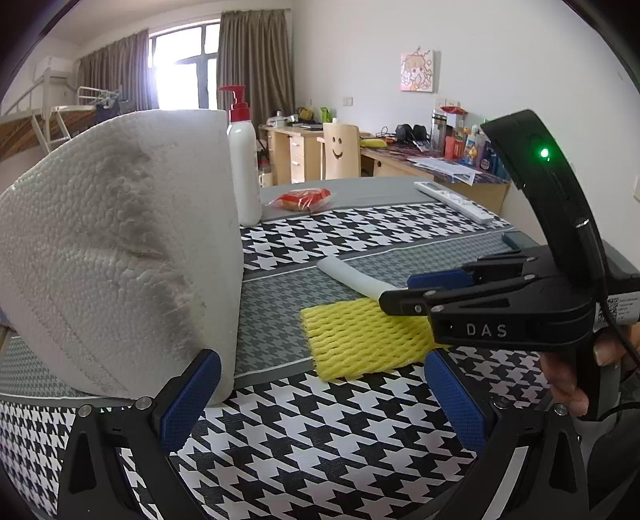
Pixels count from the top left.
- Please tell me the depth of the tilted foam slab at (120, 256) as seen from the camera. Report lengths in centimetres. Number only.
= 6.4
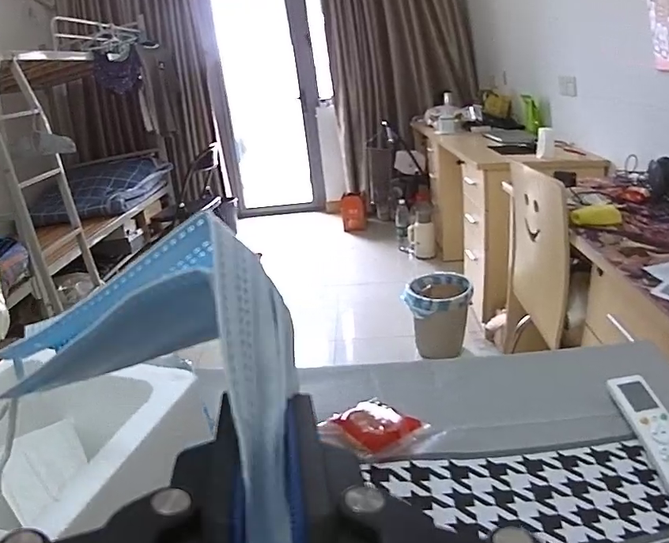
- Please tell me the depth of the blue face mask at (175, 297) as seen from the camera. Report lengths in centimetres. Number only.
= 11.6
